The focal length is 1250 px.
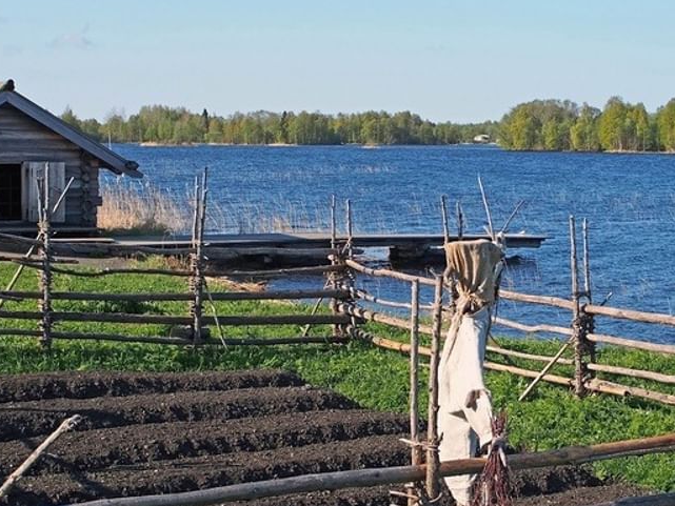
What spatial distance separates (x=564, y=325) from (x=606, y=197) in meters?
44.3

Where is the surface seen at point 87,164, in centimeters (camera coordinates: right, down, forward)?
(-535, -190, 2693)

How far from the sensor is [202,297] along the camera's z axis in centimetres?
1571

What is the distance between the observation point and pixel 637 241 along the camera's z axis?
41244 mm

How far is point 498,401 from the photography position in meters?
13.3

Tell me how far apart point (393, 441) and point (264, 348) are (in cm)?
469

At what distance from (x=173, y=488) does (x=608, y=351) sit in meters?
7.69

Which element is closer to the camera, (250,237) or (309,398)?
(309,398)

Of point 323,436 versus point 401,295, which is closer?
point 323,436

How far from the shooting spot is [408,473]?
6.44m

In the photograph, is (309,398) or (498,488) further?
(309,398)

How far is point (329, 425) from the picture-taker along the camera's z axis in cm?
1171

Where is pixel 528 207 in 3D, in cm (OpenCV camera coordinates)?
(904, -215, 5900)

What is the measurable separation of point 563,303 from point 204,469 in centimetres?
529

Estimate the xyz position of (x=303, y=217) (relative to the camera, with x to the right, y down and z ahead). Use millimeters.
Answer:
(-1308, -1392, 48624)

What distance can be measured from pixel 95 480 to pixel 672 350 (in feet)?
21.6

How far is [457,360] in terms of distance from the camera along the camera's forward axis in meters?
6.99

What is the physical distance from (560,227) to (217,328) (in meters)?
32.2

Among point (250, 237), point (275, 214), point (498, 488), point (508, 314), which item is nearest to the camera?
point (498, 488)

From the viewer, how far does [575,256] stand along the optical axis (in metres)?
14.3

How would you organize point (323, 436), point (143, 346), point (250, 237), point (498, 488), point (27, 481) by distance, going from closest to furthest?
point (498, 488)
point (27, 481)
point (323, 436)
point (143, 346)
point (250, 237)

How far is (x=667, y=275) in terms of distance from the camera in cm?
3187

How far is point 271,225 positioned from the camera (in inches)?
1588
